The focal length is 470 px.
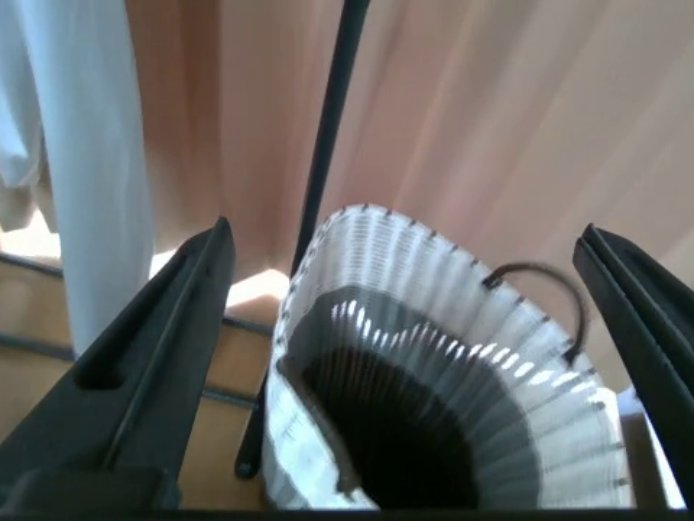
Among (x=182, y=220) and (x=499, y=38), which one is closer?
(x=499, y=38)

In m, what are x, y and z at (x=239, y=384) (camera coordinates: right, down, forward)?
(-0.199, 0.231, 0.893)

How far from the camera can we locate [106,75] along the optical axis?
0.373 metres

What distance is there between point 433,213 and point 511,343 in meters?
0.254

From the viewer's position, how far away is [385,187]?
74.9cm

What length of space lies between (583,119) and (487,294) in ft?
0.880

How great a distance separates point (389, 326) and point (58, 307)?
0.618m

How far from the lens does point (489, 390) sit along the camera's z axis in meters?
0.677

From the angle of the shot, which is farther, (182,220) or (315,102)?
(182,220)

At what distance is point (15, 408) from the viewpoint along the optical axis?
792 millimetres

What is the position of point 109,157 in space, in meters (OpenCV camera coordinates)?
(-0.205, -0.089, 0.419)

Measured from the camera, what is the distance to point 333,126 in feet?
1.850

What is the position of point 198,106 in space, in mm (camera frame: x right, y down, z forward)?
(-218, -228, 713)

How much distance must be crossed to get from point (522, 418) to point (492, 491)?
0.140 m

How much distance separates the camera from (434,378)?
76.8 cm

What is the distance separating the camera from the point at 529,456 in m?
0.601

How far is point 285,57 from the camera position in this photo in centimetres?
62.7

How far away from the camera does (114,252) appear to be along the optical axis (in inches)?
19.69

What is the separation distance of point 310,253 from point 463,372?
0.317 meters

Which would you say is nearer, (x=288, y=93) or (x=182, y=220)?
(x=288, y=93)

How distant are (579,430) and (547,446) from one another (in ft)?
0.209
